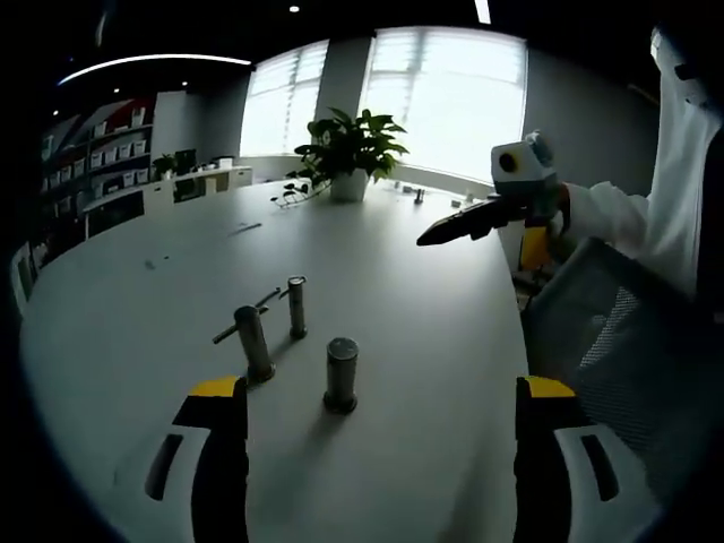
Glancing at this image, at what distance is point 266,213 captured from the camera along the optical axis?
0.617 meters

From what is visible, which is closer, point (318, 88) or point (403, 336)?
point (403, 336)

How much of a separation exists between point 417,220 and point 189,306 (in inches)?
26.13

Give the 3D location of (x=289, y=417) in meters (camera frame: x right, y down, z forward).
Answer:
(-0.068, 0.107, 0.150)

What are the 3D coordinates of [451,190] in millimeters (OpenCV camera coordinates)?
(746, -878, 2252)

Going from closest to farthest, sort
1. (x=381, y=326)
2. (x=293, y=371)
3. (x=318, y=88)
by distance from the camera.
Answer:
(x=293, y=371) → (x=381, y=326) → (x=318, y=88)

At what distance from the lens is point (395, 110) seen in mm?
2153

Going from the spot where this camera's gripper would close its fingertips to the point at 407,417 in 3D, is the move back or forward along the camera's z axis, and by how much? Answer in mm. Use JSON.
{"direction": "forward", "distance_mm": 51}

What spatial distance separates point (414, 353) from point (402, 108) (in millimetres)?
2675

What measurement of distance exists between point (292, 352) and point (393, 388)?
0.100m

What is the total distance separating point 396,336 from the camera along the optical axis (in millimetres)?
254

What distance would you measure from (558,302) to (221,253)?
0.549m

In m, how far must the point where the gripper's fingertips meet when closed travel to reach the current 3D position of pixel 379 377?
0.092

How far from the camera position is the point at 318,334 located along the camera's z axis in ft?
0.786

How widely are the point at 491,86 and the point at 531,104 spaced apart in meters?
0.436

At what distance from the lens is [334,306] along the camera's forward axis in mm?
288

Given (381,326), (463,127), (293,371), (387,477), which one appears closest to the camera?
(387,477)

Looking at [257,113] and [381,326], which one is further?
[257,113]

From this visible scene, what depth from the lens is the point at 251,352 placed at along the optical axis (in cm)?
16.2

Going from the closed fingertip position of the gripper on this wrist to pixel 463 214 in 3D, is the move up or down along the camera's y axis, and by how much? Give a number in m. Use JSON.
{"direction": "up", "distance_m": 0.136}

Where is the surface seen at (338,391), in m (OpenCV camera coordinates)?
(-0.028, 0.081, 0.155)

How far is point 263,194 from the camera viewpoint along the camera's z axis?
34.28 inches

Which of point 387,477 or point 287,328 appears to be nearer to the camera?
point 387,477

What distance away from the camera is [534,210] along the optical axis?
0.210 meters

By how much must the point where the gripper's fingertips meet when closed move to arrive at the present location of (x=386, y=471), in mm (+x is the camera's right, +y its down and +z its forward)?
(2, 74, 8)

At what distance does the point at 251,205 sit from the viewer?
691 mm

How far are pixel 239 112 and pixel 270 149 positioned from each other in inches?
53.61
